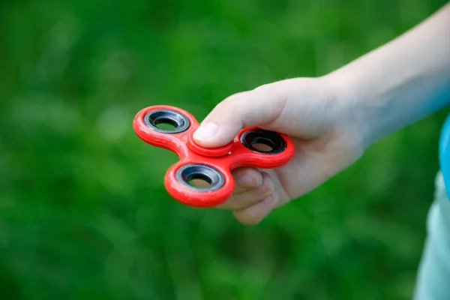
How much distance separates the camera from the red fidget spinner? 39.7 centimeters
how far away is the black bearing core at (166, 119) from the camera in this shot 42.5 centimeters
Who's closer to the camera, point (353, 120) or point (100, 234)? point (353, 120)
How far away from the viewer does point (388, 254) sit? 59.8 centimeters
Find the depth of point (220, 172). 38.6 centimeters
